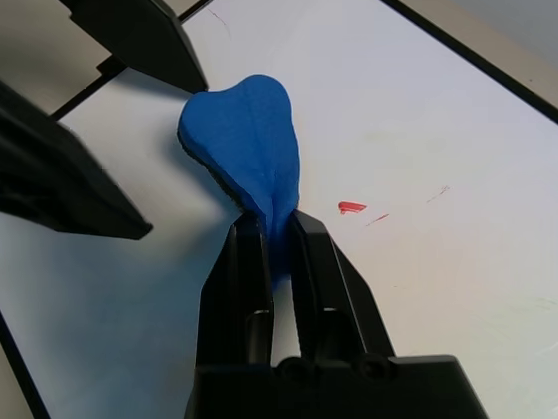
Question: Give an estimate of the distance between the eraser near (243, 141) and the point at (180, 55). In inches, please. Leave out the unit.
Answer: 3

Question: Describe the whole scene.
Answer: A black gripper pinches a soft-looking blue object above a white surface edged with black lines. The surface has a few small marks and scuffs on it. Other dark, pointed parts reach in from the left side.

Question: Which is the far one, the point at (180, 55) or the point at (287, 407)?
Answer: point at (180, 55)

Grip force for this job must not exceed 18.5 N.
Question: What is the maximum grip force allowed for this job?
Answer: The maximum grip force allowed is 18.5 N.

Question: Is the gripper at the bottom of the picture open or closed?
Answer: It is closed on an object held between its fingers.

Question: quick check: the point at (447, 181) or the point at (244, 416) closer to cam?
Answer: point at (244, 416)

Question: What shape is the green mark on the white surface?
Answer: The mark is red, not green.

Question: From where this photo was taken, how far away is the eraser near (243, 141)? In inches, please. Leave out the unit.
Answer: 6

